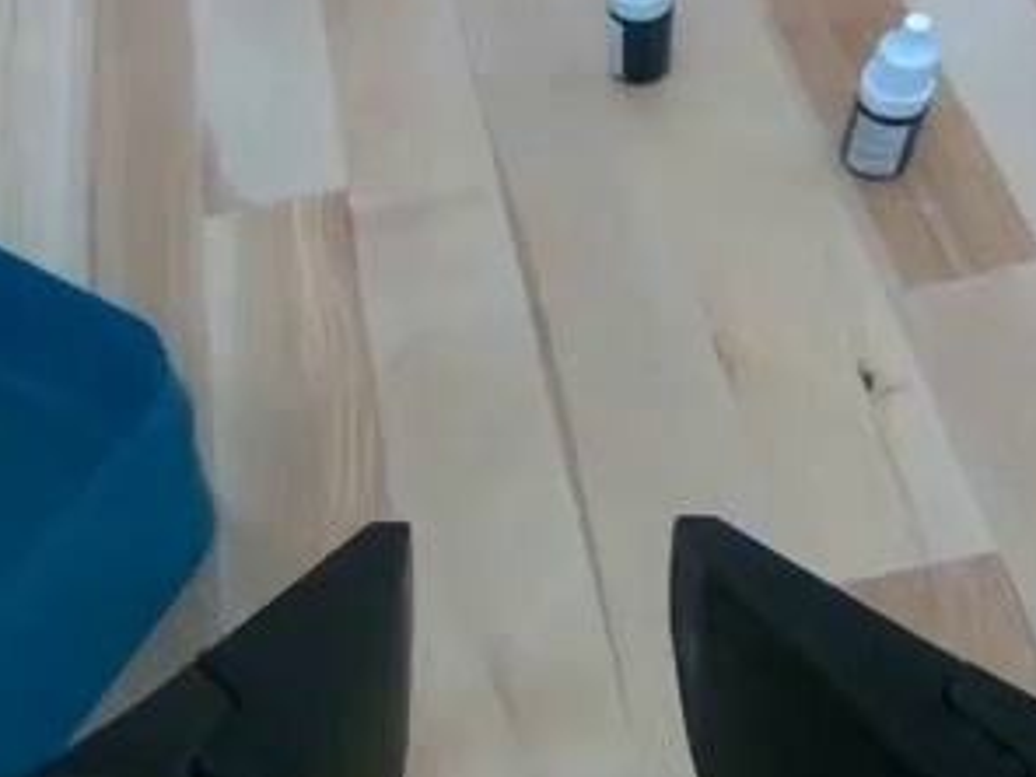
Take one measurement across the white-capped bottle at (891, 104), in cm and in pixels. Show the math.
Real size ~ 4.4 cm
Endpoints: (870, 175), (918, 14)
Size in the image = sqrt((918 - 870)**2 + (175 - 14)**2) = 168 px
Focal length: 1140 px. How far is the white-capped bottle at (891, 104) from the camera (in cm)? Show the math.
Distance from the camera = focal length * real size / size in the image = 1140 * 4.4 / 168 = 29.9 cm
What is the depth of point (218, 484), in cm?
28.8
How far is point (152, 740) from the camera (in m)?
0.07
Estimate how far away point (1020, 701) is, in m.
0.07
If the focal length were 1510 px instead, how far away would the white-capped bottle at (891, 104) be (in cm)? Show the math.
Distance from the camera = focal length * real size / size in the image = 1510 * 4.4 / 168 = 39.5 cm
